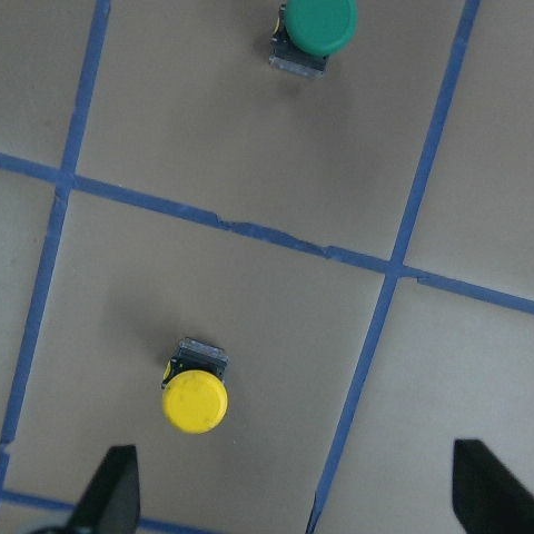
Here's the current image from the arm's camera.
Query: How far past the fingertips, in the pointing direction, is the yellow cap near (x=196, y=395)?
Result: 13.7 centimetres
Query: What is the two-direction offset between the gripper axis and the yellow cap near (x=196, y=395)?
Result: left 4.6 centimetres, down 3.2 centimetres
